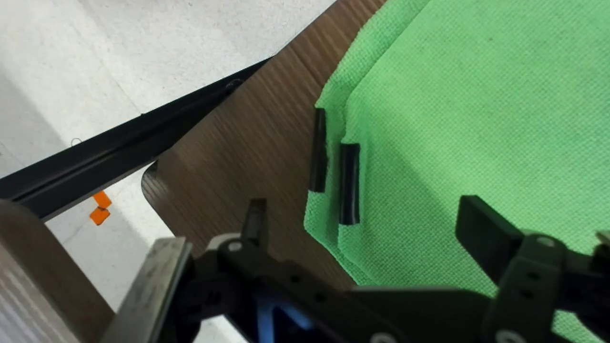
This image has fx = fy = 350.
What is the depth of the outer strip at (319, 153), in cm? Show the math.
Physical size ≈ 4.8 cm
Opposite edges: (316, 192), (323, 109)
Size in pixels = √((323 - 316)² + (192 - 109)²) = 83 px
Depth = focal length × physical size / size in pixels = 350 × 4.8 / 83 = 20.2 cm
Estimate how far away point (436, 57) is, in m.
0.18
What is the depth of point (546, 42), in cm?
17.3
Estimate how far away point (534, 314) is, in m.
0.07
